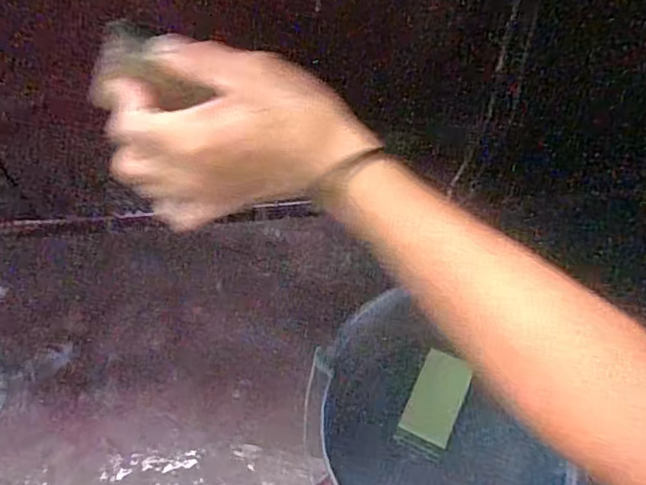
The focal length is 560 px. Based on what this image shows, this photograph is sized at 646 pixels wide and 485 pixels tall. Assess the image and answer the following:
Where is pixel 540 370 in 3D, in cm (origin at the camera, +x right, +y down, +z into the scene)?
(11.4, 6.7, 30.1)

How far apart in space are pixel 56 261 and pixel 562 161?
705mm

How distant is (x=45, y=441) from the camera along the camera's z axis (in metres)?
0.679

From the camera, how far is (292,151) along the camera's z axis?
0.321 m

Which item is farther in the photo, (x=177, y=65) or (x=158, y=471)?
(x=158, y=471)

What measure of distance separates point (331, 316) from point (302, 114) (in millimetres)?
513

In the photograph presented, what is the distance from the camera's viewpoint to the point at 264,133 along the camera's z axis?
1.039ft

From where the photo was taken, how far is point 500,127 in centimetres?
44.8

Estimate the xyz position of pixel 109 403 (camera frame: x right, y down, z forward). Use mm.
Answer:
(-277, 208, 710)

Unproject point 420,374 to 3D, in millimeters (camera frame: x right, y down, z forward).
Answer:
(99, 134, 578)

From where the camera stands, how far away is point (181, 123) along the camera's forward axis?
31.4 cm

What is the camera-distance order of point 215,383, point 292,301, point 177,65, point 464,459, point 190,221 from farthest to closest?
point 292,301 > point 215,383 > point 464,459 > point 190,221 > point 177,65

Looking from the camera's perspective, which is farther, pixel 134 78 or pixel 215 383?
pixel 215 383

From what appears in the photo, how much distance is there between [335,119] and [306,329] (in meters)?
0.507

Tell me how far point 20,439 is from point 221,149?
570mm

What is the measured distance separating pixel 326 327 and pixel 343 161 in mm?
497

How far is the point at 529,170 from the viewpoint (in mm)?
446

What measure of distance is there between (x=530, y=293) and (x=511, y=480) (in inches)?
11.87

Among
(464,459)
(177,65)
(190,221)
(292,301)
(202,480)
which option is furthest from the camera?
(292,301)

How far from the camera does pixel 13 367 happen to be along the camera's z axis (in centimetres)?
73.9

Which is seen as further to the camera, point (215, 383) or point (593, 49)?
point (215, 383)

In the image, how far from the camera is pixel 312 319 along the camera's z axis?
798 mm

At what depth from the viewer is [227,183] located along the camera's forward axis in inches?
12.90
